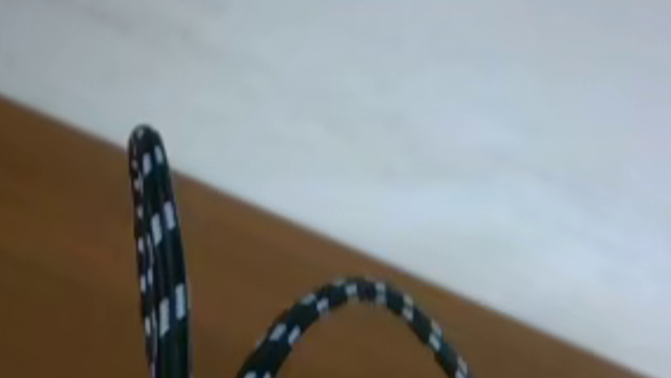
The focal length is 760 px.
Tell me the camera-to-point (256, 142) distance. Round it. 67 cm.
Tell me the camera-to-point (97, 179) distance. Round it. 64 cm.
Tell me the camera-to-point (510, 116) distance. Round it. 64 cm.
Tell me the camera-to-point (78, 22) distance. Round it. 60 cm.
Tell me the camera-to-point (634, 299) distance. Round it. 77 cm.
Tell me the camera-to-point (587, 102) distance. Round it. 62 cm.
